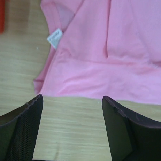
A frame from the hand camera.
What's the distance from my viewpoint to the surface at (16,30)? 251 mm
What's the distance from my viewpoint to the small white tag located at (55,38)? 263 mm
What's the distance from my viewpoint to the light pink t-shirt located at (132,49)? 288 mm
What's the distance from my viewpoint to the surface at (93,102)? 324 mm
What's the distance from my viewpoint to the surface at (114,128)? 107 mm
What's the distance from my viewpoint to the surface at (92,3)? 249 mm
